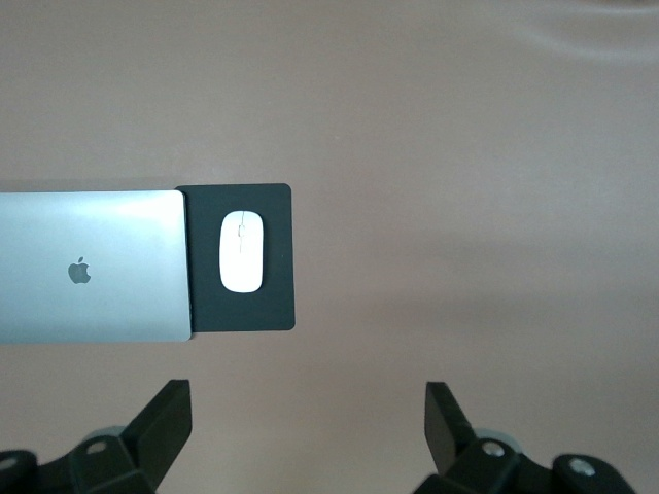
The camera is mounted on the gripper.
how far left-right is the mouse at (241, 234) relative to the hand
The horizontal offset in the image from the tool tip to the mouse at (241, 234) is 115 mm left.
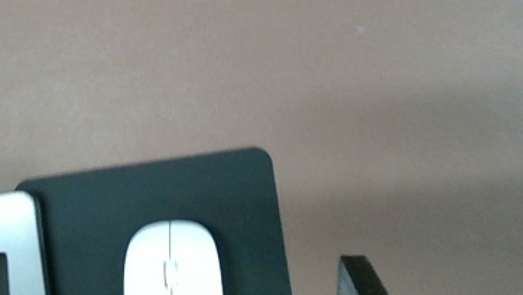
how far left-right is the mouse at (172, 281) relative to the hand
The horizontal offset in the image from the tool tip to the mouse at (172, 281) is 11 mm left.
